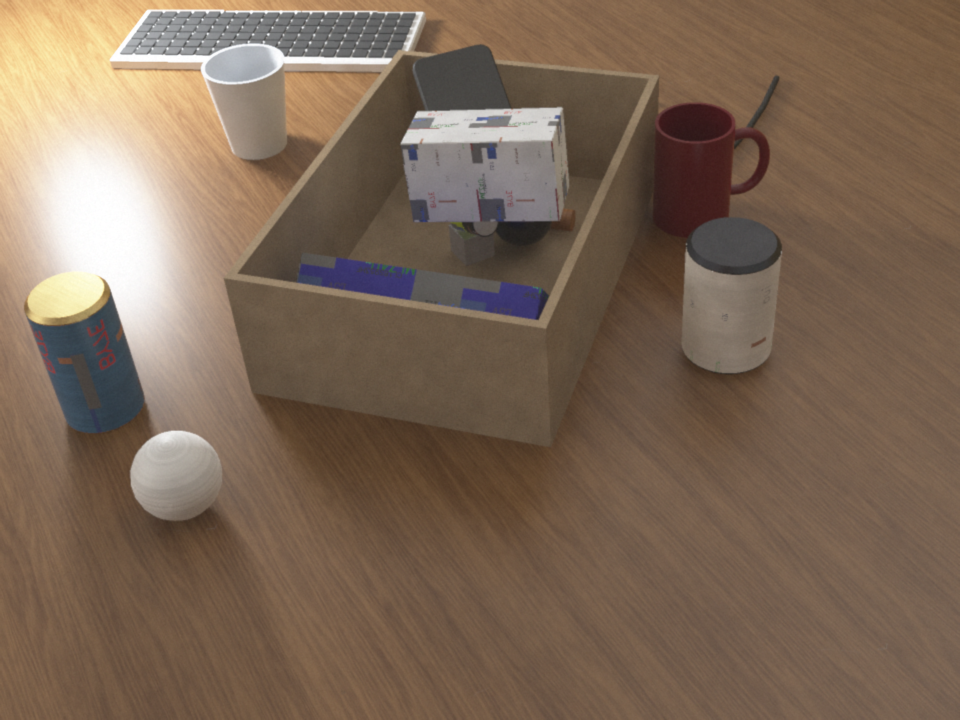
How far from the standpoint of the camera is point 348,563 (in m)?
0.93

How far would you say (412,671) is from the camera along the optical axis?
854 mm

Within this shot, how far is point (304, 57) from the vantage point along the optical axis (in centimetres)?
149.7

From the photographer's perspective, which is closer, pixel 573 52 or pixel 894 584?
pixel 894 584

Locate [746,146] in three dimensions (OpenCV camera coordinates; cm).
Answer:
(27.2, -21.8, 131.5)

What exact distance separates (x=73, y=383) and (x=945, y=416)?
681 millimetres

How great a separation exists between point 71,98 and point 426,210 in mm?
607

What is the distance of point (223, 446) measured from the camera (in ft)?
3.38

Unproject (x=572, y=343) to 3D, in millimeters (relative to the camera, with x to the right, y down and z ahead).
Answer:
(73, -13, 1020)

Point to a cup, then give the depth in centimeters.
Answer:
[249, 101], 130.4 centimeters

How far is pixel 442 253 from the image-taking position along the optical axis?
1204 millimetres

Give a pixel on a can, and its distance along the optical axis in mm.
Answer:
(730, 294), 997 mm

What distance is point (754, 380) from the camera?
3.437 feet

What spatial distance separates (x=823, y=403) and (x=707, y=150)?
0.852 ft

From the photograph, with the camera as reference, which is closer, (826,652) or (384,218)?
(826,652)

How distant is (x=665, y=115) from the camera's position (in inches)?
46.56

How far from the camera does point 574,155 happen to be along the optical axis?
4.174 ft

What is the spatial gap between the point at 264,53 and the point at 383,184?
215mm

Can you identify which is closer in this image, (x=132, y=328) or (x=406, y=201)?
(x=132, y=328)
